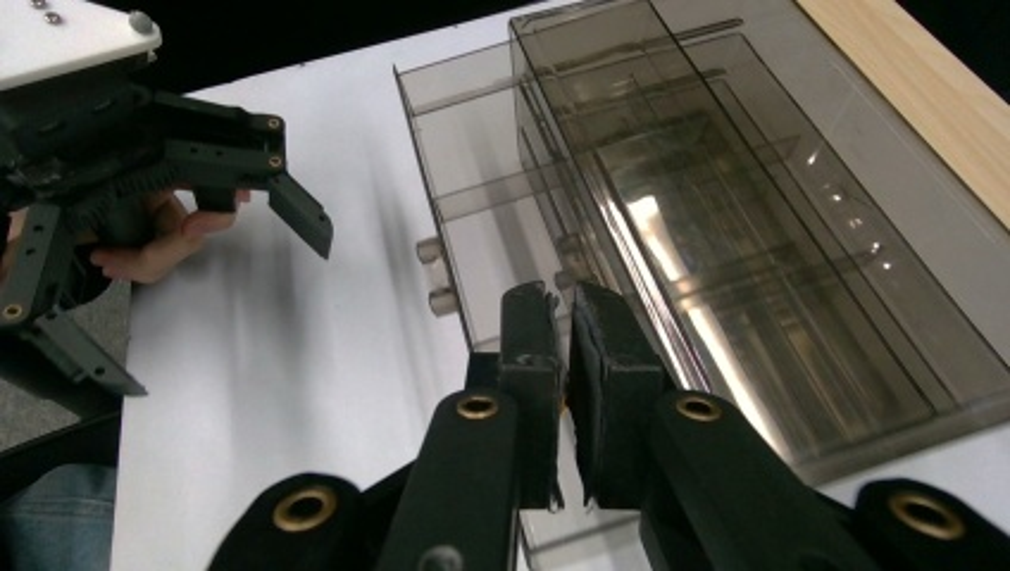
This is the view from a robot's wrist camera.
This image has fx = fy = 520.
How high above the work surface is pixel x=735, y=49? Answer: Roughly 2.2 inches
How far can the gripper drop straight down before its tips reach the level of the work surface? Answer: Roughly 6.6 inches
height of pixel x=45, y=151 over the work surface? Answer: Roughly 5.1 inches
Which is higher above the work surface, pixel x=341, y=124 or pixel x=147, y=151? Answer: Pixel x=147, y=151
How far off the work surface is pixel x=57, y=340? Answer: Roughly 4.4 inches
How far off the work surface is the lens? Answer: Roughly 10.7 inches
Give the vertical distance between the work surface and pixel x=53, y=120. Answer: Roughly 5.5 inches
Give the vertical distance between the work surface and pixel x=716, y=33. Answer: Roughly 2.6 inches
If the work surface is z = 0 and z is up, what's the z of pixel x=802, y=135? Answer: Roughly 2.2 inches
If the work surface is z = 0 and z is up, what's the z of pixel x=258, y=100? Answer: Roughly 0.0 inches
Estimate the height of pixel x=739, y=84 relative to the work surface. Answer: Roughly 1.8 inches
